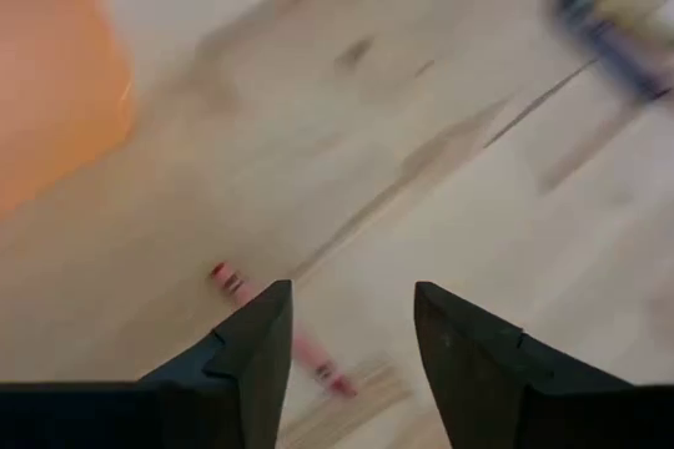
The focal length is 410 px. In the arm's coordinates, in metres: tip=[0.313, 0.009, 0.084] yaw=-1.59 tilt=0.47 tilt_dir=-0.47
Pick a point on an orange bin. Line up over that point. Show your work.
Orange bin: pixel (24, 76)
Spot straight below the gripper: (299, 279)
Gap right in the image ≈ -0.125 m
Gap up in the image ≈ 0.094 m
Image right, in the arm's axes = (cos(yaw), sin(yaw)) = (cos(-1.59), sin(-1.59)) = (-0.019, -1.000)
Image up, in the arm's axes = (-sin(yaw), cos(yaw)) = (1.000, -0.019)
Move = gap right × image right + gap up × image up = -0.125 × (-0.019, -1.000) + 0.094 × (1.000, -0.019) = (0.096, 0.123) m
Target = tip + move = (0.313, 0.009) + (0.096, 0.123) = (0.409, 0.132) m
Length of the move = √(0.096² + 0.123²) = 0.156 m
Lined up already (within 0.02 m)? 0.156 ≥ 0.02, so no
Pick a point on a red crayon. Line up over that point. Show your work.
Red crayon: pixel (310, 354)
Spot straight below the gripper: (299, 279)
Gap right in the image ≈ 0.006 m
Gap up in the image ≈ -0.037 m
Image right, in the arm's axes = (cos(yaw), sin(yaw)) = (cos(-1.59), sin(-1.59)) = (-0.019, -1.000)
Image up, in the arm's axes = (-sin(yaw), cos(yaw)) = (1.000, -0.019)
Move = gap right × image right + gap up × image up = 0.006 × (-0.019, -1.000) + (-0.037) × (1.000, -0.019) = (-0.037, -0.005) m
Target = tip + move = (0.313, 0.009) + (-0.037, -0.005) = (0.276, 0.004) m
Length of the move = √((-0.037)² + (-0.005)²) = 0.037 m
Lined up already (within 0.02 m)? 0.037 ≥ 0.02, so no
